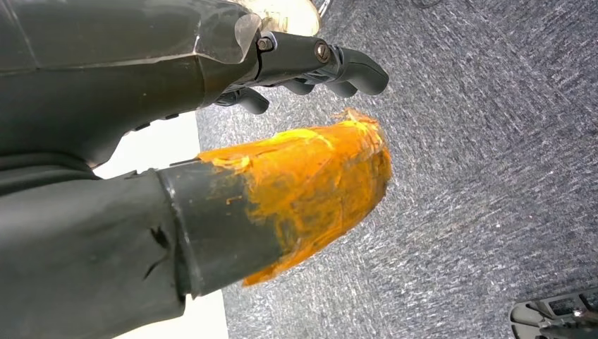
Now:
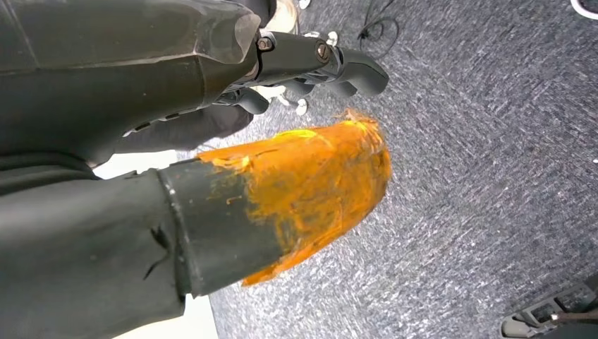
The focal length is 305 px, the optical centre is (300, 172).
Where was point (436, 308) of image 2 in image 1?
[444, 283]
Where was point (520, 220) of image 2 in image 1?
[558, 209]
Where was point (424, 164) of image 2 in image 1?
[459, 134]
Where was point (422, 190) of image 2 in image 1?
[452, 161]
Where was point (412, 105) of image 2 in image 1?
[459, 66]
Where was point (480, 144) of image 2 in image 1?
[531, 120]
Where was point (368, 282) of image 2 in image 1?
[376, 246]
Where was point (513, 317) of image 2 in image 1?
[527, 304]
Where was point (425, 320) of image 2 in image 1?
[430, 291]
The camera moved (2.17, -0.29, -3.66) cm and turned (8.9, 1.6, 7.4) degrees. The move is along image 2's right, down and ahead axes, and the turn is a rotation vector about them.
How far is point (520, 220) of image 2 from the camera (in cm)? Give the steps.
Match in image 1: (558, 209)
Lens distortion: small
With the camera's turn undone = (558, 209) rotated by (-8.9, -1.6, -7.4) degrees = (555, 223)
Shift in x = 555 - 520 = 35 px
Pixels from centre = 555 - 300 = 255 px
Depth = (focal length * move right - pixels from centre * move ahead) / shift = (305 * 2.17 - 255 * (-3.66)) / 35 = (661.85 - (-933.3)) / 35 = 1595.15 / 35 = 45.6 cm
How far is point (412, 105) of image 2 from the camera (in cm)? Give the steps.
Match in image 1: (459, 66)
Lens distortion: small
With the camera's turn undone = (459, 66) rotated by (-8.9, -1.6, -7.4) degrees = (431, 100)
Shift in x = 431 - 412 = 19 px
Pixels from centre = 431 - 300 = 131 px
Depth = (focal length * move right - pixels from centre * move ahead) / shift = (305 * 2.17 - 131 * (-3.66)) / 19 = (661.85 - (-479.46)) / 19 = 1141.31 / 19 = 60.1 cm
